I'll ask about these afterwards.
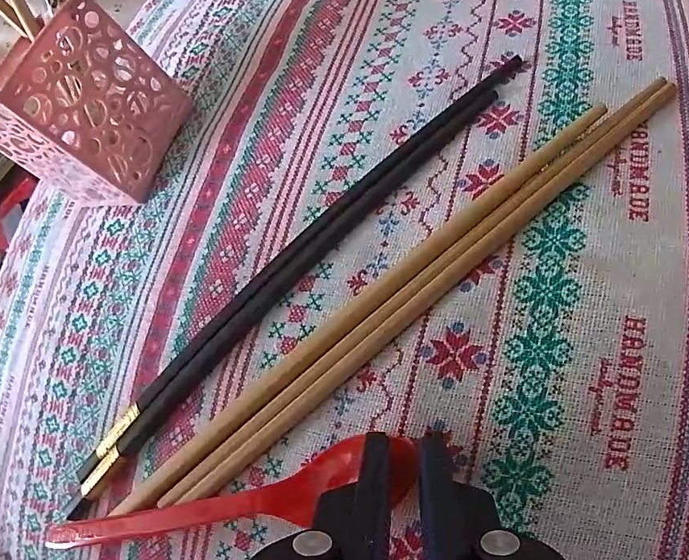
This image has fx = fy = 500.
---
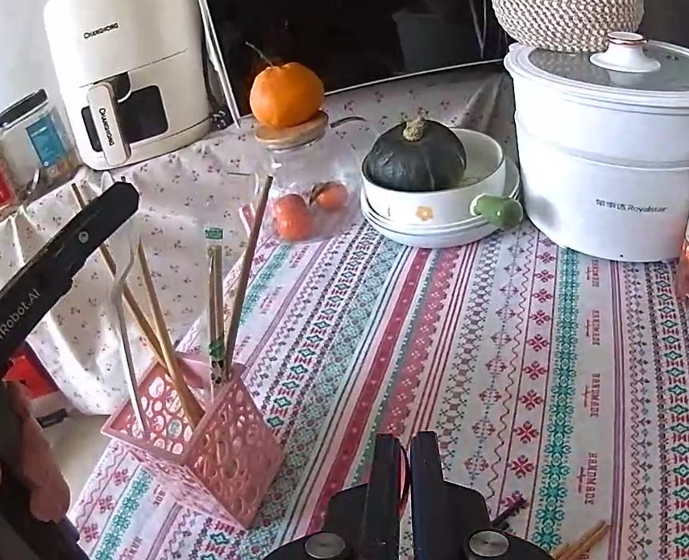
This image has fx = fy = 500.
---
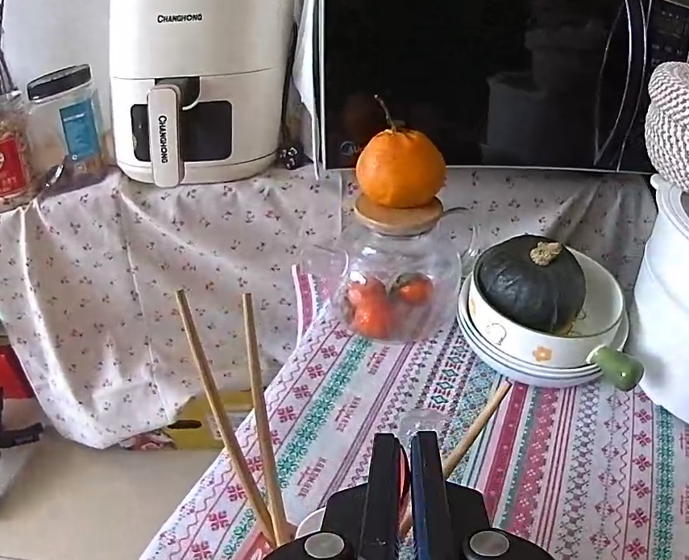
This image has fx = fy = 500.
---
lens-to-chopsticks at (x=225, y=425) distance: 22.3 cm.
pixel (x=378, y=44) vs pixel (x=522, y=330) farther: Pixel (x=378, y=44).
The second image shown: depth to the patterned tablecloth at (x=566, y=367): 35.5 cm.
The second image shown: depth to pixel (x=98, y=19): 55.1 cm.
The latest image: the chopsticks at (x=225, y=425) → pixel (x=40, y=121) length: 54.9 cm.
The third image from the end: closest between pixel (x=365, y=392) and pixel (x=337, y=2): Pixel (x=365, y=392).
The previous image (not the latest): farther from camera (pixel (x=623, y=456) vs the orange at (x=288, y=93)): The orange at (x=288, y=93).
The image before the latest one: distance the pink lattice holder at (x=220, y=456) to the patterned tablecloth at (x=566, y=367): 26.3 cm.
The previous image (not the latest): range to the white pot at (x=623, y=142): 34.0 cm.
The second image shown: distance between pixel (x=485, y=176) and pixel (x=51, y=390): 98.9 cm.
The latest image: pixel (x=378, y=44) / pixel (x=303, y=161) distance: 21.1 cm.
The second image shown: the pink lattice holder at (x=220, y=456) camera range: 28.9 cm.
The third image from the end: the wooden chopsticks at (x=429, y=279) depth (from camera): 14.5 cm.
